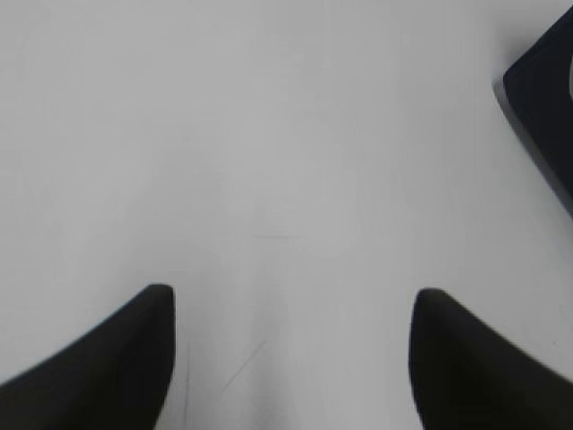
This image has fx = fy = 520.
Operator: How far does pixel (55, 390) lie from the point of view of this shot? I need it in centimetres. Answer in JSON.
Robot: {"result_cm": 7.3}
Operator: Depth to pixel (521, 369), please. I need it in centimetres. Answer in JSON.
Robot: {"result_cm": 8.5}
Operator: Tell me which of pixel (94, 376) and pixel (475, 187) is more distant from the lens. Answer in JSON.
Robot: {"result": "pixel (475, 187)"}
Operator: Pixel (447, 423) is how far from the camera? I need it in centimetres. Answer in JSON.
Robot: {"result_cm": 10.0}
